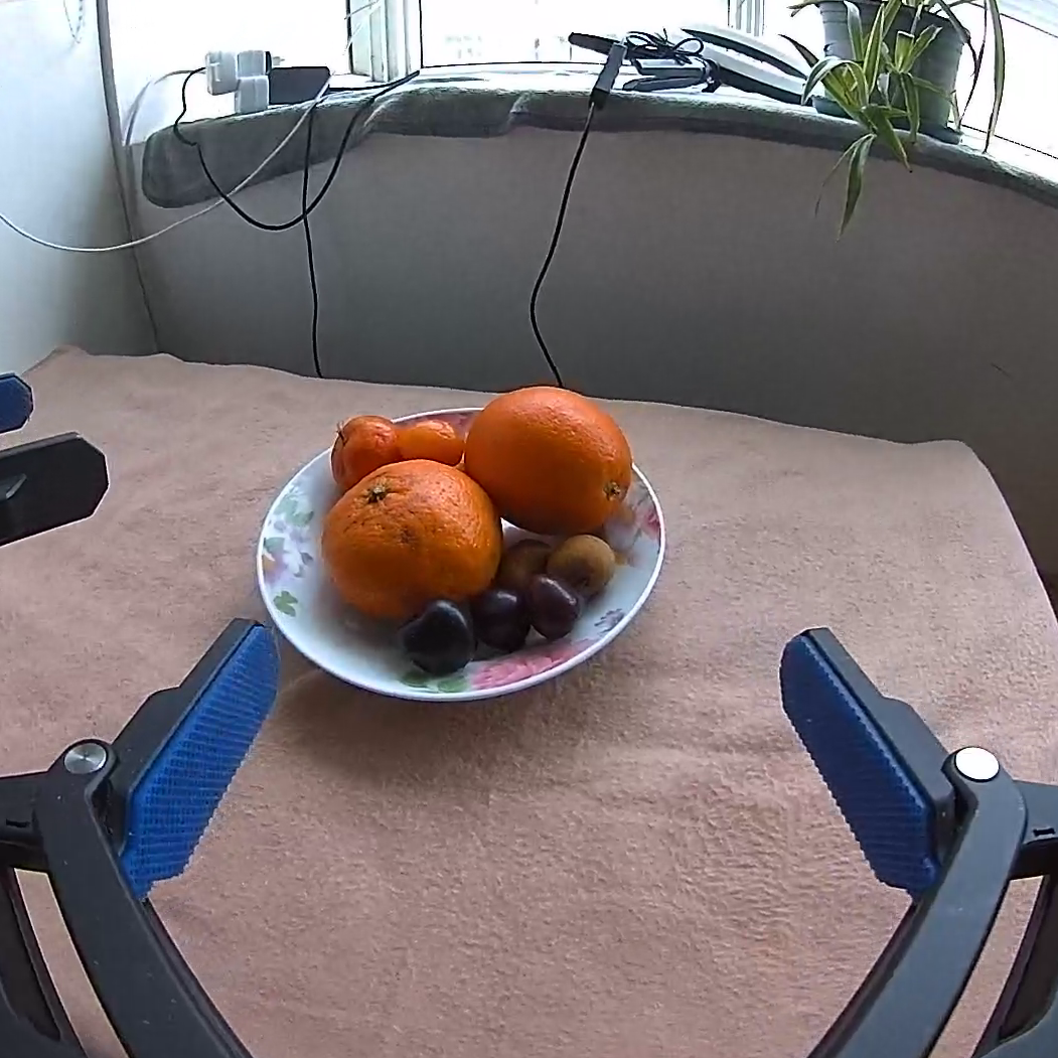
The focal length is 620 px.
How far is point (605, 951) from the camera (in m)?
0.144
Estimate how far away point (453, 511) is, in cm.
23.3
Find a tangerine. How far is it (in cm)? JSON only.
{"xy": [407, 539], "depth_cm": 22.3}
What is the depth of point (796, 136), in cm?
39.8
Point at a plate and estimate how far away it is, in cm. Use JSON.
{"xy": [356, 647], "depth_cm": 22.5}
